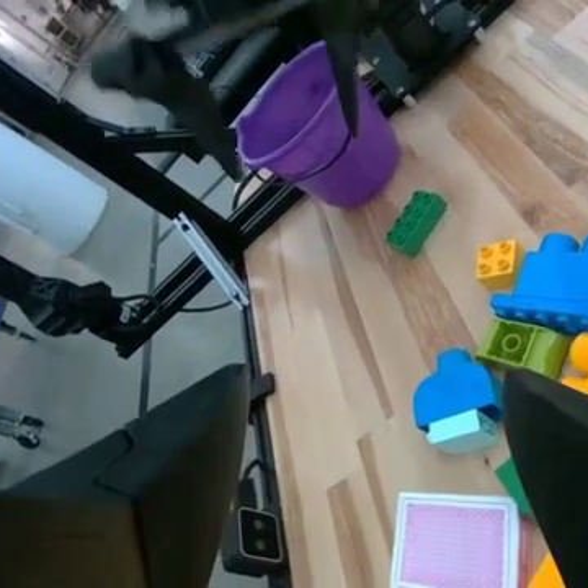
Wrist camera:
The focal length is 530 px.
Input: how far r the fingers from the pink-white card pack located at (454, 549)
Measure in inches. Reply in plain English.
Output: Straight-line range from the fingertips to the pink-white card pack located at (454, 549): 11.3 inches.
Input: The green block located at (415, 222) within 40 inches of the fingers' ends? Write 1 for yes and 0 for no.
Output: 1
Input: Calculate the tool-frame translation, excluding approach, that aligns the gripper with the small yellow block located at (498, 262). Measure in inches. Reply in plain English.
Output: In the gripper's frame, pointing the fingers straight at the small yellow block located at (498, 262) calls for a shift of 4.9 inches to the right and 2.7 inches down.
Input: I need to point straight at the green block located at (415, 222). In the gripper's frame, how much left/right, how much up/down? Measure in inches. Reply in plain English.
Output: In the gripper frame, pointing the fingers straight at the green block located at (415, 222) calls for a shift of 2.9 inches to the right and 2.3 inches down.
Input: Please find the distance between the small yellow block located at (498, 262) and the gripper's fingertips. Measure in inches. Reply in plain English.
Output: From the fingertips, the distance to the small yellow block located at (498, 262) comes to 13.5 inches.
